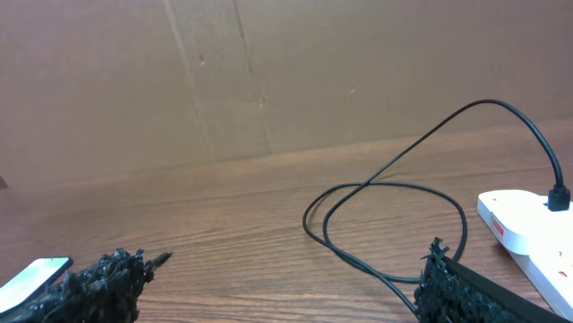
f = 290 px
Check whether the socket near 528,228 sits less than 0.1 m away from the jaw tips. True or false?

false

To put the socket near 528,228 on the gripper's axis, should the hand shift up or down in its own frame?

down

